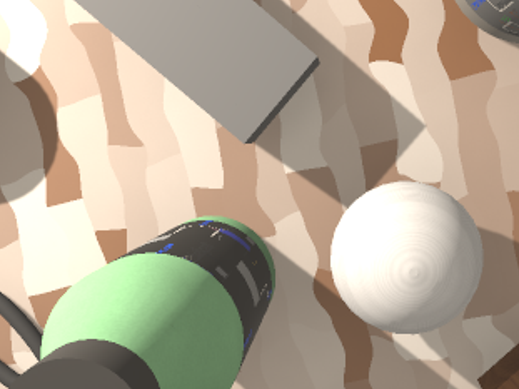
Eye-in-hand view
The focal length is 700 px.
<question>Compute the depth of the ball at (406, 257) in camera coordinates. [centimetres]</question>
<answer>~22.8 cm</answer>
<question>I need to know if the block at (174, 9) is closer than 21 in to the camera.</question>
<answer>yep</answer>
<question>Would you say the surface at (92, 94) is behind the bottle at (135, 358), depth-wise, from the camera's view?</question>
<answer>yep</answer>
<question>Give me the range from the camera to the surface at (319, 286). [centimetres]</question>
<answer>~28.9 cm</answer>
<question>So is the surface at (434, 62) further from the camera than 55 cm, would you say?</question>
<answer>nope</answer>
